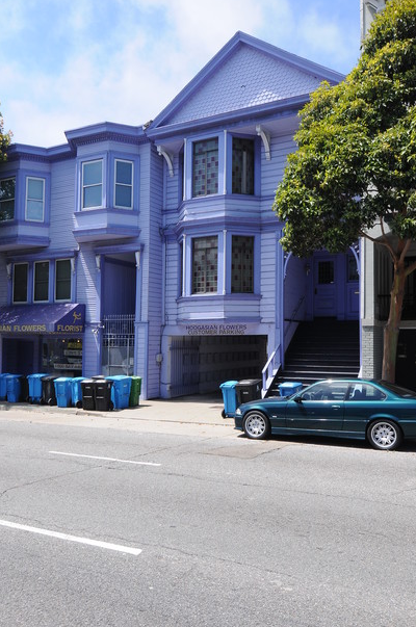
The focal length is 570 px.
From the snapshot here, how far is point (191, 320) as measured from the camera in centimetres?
1952

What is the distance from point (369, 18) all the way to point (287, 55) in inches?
112

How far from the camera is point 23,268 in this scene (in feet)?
79.0

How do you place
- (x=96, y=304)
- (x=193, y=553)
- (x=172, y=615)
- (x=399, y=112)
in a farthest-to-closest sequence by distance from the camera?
(x=96, y=304)
(x=399, y=112)
(x=193, y=553)
(x=172, y=615)

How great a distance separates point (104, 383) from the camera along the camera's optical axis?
687 inches

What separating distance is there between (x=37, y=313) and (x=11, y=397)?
3508 mm

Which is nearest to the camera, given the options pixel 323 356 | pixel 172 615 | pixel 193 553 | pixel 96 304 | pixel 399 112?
pixel 172 615

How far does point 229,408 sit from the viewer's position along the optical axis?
15.3 metres

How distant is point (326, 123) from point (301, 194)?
1843 mm

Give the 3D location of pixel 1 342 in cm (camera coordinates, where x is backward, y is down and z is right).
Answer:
(-2423, 122, -866)

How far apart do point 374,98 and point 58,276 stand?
47.7 ft

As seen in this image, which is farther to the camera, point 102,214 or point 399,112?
point 102,214

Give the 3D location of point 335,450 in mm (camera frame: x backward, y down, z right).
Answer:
(-10651, 2576, 2391)

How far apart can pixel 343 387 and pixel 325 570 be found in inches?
258

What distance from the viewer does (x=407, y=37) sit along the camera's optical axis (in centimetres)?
1270

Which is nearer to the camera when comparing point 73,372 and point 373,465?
point 373,465

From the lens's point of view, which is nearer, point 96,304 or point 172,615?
point 172,615

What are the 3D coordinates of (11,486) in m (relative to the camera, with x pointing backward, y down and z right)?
(-7.88, 2.36, -2.68)

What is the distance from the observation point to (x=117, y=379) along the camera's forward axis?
17777mm

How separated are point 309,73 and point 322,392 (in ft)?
37.8

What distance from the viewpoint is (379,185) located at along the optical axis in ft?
39.5

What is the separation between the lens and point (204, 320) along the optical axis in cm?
1923

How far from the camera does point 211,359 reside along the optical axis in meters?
23.5
